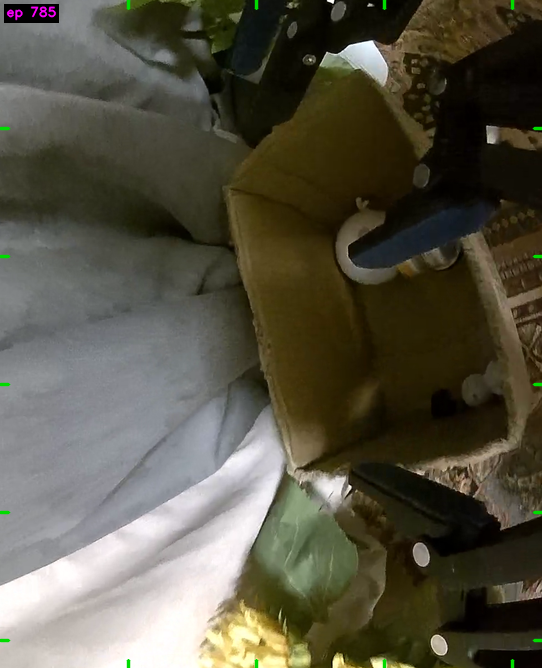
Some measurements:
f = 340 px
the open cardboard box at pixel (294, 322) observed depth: 26 cm
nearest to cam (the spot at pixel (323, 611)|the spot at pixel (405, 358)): The spot at pixel (323, 611)
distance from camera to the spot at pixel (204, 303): 24 cm
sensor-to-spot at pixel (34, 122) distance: 13 cm
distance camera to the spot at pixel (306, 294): 28 cm
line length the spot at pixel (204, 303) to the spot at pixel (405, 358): 19 cm
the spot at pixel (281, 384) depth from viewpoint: 23 cm
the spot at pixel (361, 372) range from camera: 29 cm
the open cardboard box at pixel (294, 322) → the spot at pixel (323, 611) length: 21 cm
